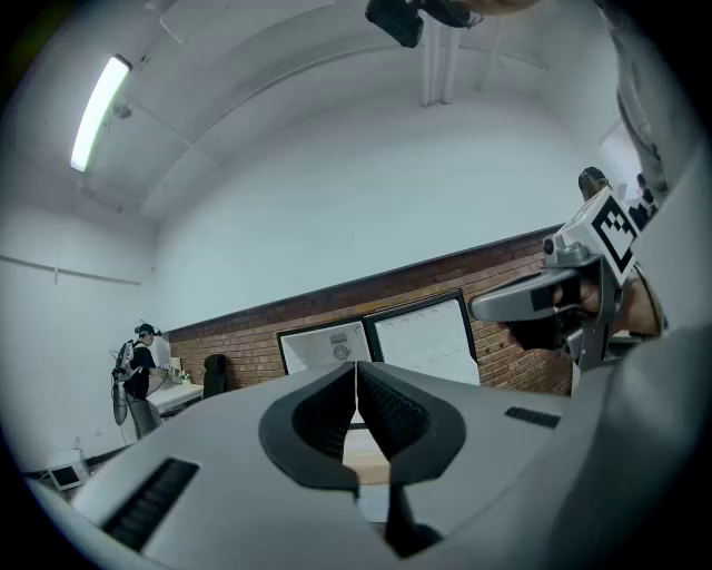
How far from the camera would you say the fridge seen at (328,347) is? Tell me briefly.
In this image, the depth of the fridge seen at (328,347) is roughly 83.7 cm.
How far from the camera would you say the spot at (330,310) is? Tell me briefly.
In this image, the depth of the spot at (330,310) is roughly 108.7 cm.
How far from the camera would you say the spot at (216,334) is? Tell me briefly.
In this image, the depth of the spot at (216,334) is roughly 128.1 cm.
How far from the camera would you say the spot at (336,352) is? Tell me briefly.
In this image, the depth of the spot at (336,352) is roughly 82.6 cm.
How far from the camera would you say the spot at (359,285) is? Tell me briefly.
In this image, the depth of the spot at (359,285) is roughly 106.8 cm.
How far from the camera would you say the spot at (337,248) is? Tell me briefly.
In this image, the depth of the spot at (337,248) is roughly 98.0 cm.
